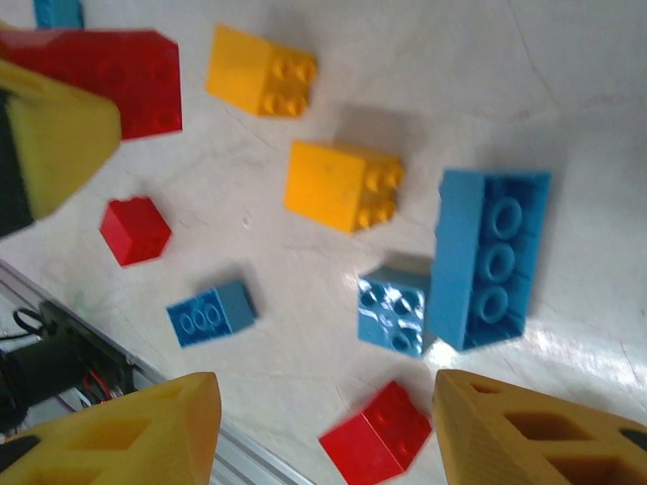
direction to move the blue lego at (492, 211) to reach the small blue brick at (391, 303), left or right: left
the on-screen vertical direction for getting the blue lego at (492, 211) to the small blue brick at (391, 303) is down
